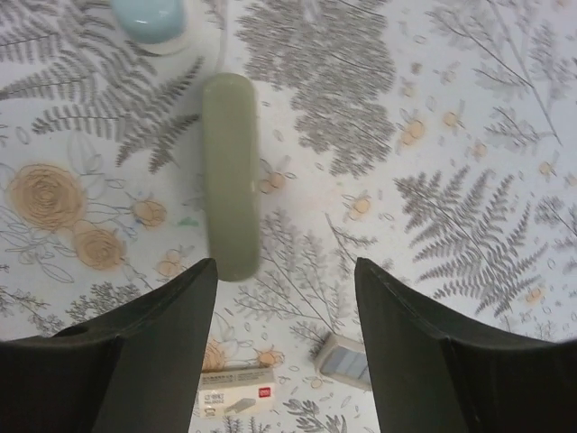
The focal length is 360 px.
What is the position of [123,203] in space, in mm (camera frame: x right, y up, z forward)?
(-99, 10, 211)

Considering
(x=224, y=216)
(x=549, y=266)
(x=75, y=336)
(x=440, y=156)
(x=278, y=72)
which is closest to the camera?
(x=75, y=336)

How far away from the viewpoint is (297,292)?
0.251 meters

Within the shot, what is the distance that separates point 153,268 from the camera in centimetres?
22.8

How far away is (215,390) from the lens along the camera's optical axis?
24.4 cm

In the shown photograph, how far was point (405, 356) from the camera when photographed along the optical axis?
8.7 cm

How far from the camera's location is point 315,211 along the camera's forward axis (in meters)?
0.234

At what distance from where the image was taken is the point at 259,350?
0.859ft

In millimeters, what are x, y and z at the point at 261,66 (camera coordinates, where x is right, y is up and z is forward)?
(-16, 87, 200)

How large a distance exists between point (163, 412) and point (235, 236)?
0.323 feet

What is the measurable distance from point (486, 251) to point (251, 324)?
0.185 m

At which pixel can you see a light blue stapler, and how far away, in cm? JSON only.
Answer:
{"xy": [149, 18], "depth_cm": 14.2}

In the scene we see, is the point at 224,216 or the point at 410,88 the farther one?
the point at 410,88

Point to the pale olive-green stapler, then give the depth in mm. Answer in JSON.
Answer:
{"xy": [230, 176], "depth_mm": 173}

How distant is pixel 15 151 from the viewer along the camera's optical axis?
0.193 m

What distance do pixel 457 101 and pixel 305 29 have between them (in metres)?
0.108

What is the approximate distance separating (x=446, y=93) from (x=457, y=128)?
0.024 metres

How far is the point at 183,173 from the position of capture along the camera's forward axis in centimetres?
21.2

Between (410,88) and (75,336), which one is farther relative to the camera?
(410,88)
